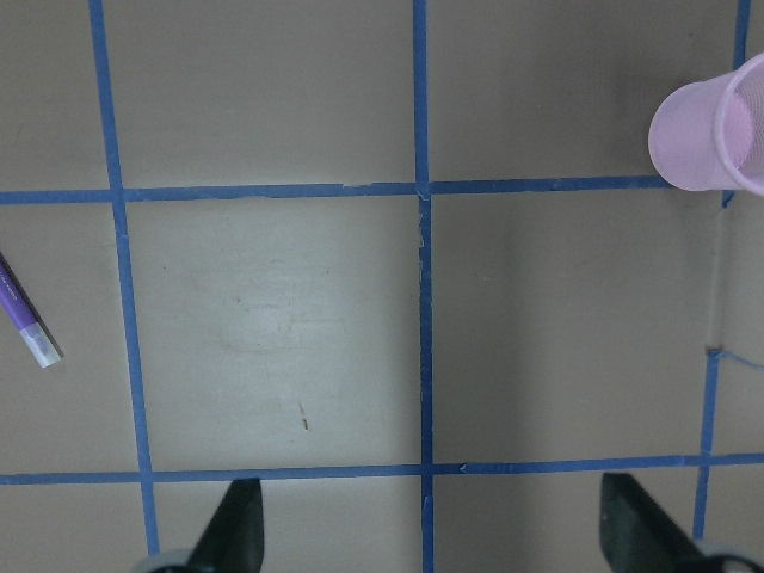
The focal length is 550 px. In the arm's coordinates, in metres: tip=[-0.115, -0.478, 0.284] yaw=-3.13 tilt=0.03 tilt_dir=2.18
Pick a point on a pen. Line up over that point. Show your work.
Pen: pixel (22, 316)
Spot straight below the gripper: (396, 309)
Error right in the picture ≈ -0.299 m
Error up in the picture ≈ 0.003 m
Picture right, in the arm's axes = (cos(yaw), sin(yaw)) = (cos(-3.13), sin(-3.13)) = (-1.000, -0.012)
Picture up, in the arm's axes = (-sin(yaw), cos(yaw)) = (0.012, -1.000)
Move = error right * picture right + error up * picture up = -0.299 * (-1.000, -0.012) + 0.003 * (0.012, -1.000) = (0.299, 0.001) m
New position = tip + move = (-0.115, -0.478) + (0.299, 0.001) = (0.184, -0.477) m
Length of the move = sqrt(0.299^2 + 0.001^2) = 0.299 m
Lined up before the move (within 0.02 m)? 0.299 >= 0.02, so no
